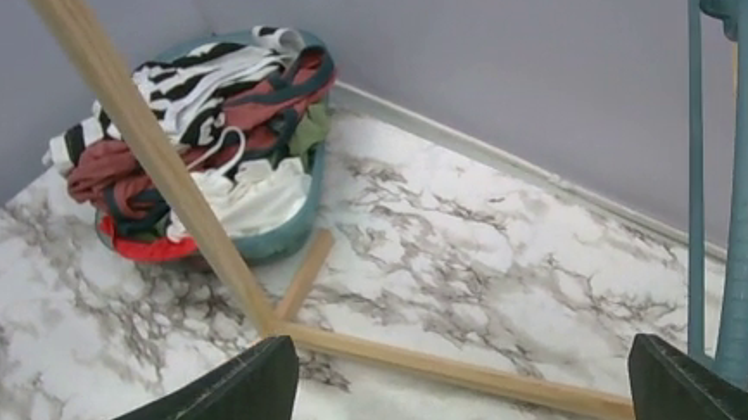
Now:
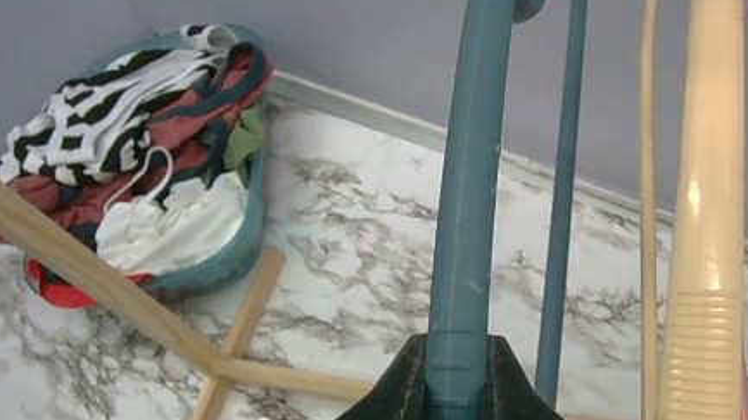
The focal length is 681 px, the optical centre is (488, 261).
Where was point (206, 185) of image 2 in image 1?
[272, 166]
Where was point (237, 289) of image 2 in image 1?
[287, 265]
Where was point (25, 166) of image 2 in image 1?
[108, 131]
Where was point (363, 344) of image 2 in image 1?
[405, 322]
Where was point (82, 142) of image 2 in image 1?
[165, 115]
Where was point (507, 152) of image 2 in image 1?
[542, 170]
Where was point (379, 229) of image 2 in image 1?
[422, 223]
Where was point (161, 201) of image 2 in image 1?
[232, 175]
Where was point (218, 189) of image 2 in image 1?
[284, 171]
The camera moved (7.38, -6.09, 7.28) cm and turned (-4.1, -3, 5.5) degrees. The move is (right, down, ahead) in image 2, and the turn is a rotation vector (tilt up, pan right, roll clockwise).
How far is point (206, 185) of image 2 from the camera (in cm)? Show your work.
Match in image 1: (272, 166)
Lens distortion: small
With the camera's turn undone = (272, 166) rotated by (4.1, 3, -5.5) degrees = (298, 137)
Parallax in x = 298 - 206 = 92 px
Pixels from centre = 298 - 488 = -190 px
Depth = (focal length * move right - pixels from centre * move ahead) / parallax = (681 * 7.38 - (-190) * 7.28) / 92 = (5025.78 - (-1383.2)) / 92 = 6408.98 / 92 = 69.7 cm
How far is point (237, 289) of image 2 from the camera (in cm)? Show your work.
Match in image 1: (287, 265)
Lens distortion: small
With the camera's turn undone = (287, 265) rotated by (4.1, 3, -5.5) degrees = (324, 234)
Parallax in x = 324 - 237 = 87 px
Pixels from centre = 324 - 488 = -164 px
Depth = (focal length * move right - pixels from centre * move ahead) / parallax = (681 * 7.38 - (-164) * 7.28) / 87 = (5025.78 - (-1193.92)) / 87 = 6219.7 / 87 = 71.5 cm
